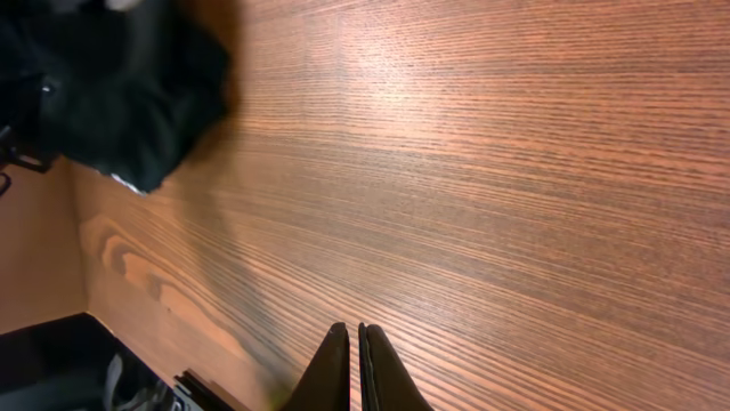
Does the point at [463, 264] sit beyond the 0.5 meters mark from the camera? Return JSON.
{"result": false}
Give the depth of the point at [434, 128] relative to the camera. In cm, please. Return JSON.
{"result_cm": 25.1}
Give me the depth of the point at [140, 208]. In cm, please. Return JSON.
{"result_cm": 53.9}
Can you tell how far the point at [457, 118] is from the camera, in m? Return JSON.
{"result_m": 0.241}
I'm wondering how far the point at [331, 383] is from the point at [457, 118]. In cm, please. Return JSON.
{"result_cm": 20.9}
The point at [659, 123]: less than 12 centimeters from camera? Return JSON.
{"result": false}
